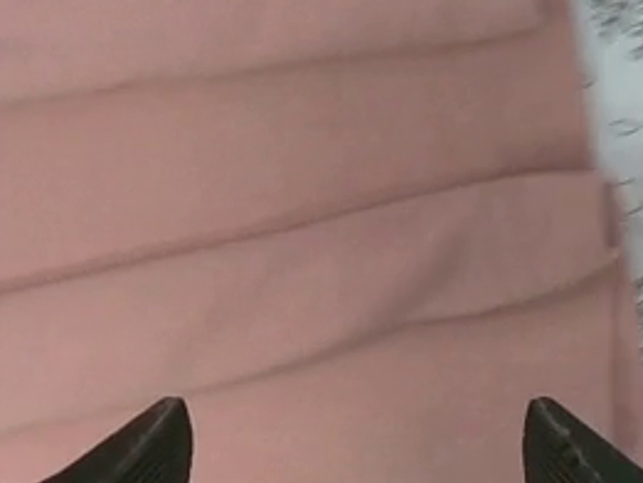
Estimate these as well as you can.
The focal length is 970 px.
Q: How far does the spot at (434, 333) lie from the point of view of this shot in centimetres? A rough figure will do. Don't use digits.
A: twenty-four centimetres
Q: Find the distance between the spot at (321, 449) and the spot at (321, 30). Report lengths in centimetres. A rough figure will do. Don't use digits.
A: eleven centimetres
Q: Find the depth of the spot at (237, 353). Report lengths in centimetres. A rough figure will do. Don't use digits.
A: twenty-five centimetres
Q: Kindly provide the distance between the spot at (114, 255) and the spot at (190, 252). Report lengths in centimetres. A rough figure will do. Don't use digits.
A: two centimetres
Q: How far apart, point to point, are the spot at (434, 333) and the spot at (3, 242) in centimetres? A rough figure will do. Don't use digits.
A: twelve centimetres
